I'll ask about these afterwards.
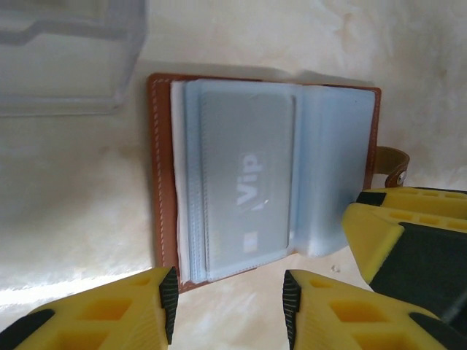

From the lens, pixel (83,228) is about 117 millimeters away.
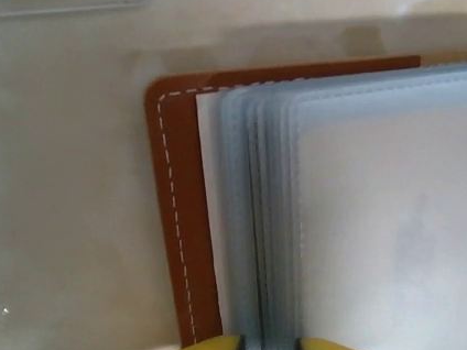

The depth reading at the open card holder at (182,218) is 85 millimeters.
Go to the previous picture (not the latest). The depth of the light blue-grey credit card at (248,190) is 142 millimeters.
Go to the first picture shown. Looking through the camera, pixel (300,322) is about 76 millimeters away.
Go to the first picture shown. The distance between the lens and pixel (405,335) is 56 millimeters.
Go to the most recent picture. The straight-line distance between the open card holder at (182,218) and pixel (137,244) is 12 millimeters.
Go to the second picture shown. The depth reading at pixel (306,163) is 79 millimeters.
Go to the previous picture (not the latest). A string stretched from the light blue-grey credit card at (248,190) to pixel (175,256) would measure 47 millimeters.
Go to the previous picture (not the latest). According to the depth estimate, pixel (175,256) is 133 millimeters from the camera.
